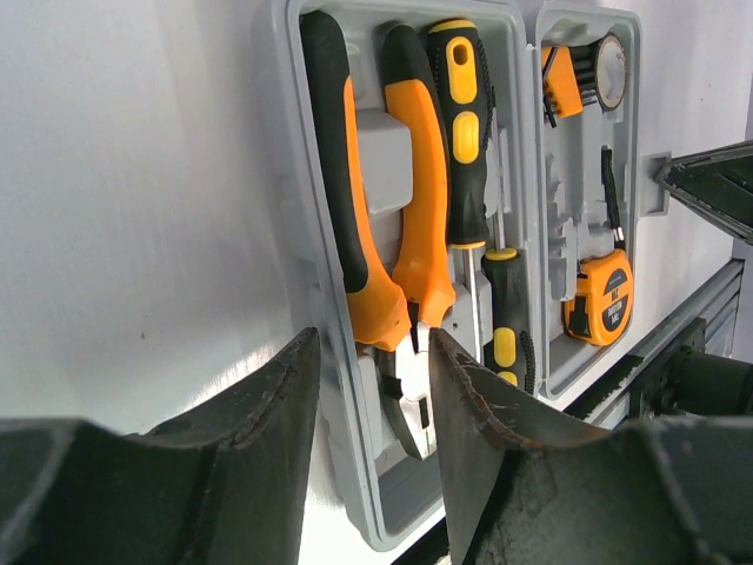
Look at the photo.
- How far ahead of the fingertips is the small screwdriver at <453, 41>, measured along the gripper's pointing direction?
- 8.6cm
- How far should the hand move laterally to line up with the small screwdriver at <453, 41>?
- right: 2.9cm
